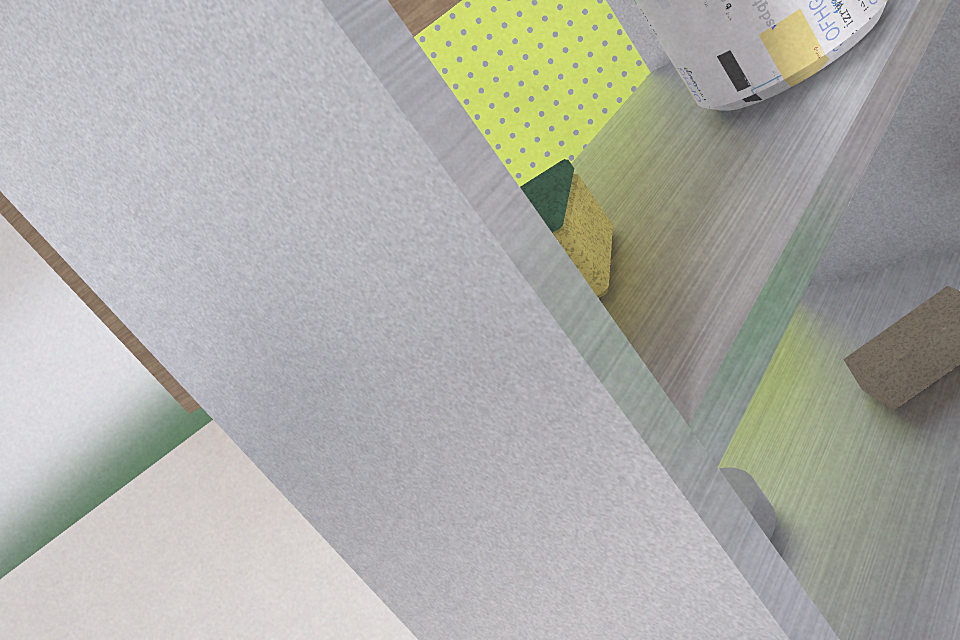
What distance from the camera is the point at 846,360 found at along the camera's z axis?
452 mm

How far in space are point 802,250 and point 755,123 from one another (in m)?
0.111

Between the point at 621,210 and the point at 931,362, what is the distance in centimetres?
18.9

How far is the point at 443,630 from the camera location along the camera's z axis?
34.1 cm

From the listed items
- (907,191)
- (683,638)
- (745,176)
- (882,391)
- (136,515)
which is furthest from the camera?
(136,515)

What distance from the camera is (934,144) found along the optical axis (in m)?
0.476

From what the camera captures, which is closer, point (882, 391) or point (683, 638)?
point (683, 638)

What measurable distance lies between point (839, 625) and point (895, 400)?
0.129 meters

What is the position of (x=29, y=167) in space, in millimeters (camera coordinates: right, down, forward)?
(-139, -47, 270)

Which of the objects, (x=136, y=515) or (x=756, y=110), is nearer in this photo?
(x=756, y=110)

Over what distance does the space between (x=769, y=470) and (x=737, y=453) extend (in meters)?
0.030

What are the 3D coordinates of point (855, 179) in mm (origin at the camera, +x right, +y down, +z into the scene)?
(120, -45, 280)

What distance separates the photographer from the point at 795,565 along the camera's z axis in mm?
394

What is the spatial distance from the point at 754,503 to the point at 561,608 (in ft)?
0.580

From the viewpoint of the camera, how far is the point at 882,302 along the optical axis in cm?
51.4

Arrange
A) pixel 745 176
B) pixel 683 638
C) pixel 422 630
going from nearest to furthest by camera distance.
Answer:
pixel 683 638 → pixel 745 176 → pixel 422 630

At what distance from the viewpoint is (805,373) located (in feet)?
1.657

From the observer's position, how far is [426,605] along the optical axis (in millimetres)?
333

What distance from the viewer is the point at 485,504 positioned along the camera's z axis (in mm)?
253

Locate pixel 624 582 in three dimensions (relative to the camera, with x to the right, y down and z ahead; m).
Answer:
(0.039, 0.072, 0.239)

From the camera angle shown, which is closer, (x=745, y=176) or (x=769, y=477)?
(x=745, y=176)

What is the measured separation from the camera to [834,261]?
0.558 meters

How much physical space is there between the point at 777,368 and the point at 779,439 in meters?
0.067
